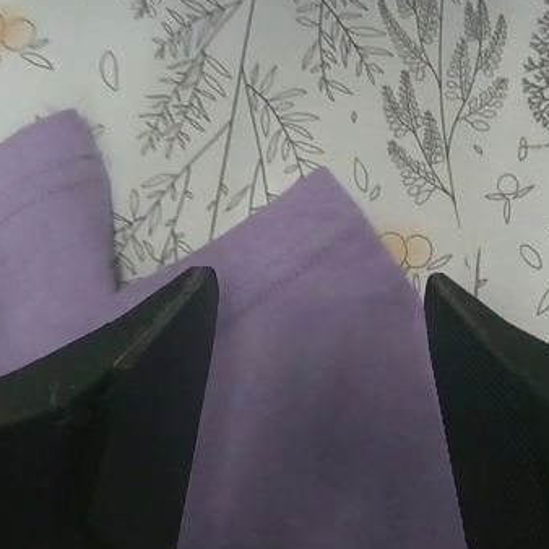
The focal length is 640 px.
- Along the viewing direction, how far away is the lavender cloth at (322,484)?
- ~16.0 centimeters
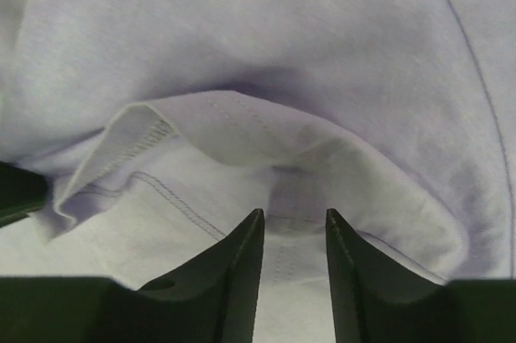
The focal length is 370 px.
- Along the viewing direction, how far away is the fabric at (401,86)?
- ~13.3 centimeters
